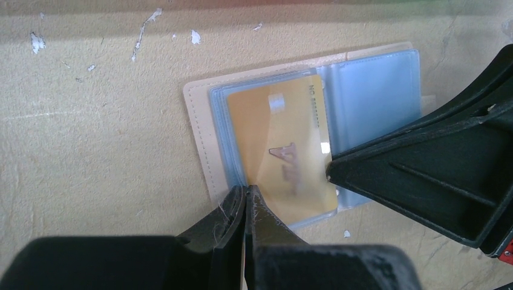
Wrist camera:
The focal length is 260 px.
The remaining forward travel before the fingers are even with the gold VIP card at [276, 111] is 0.035 m.
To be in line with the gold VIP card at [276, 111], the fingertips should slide 0.017 m to the right.
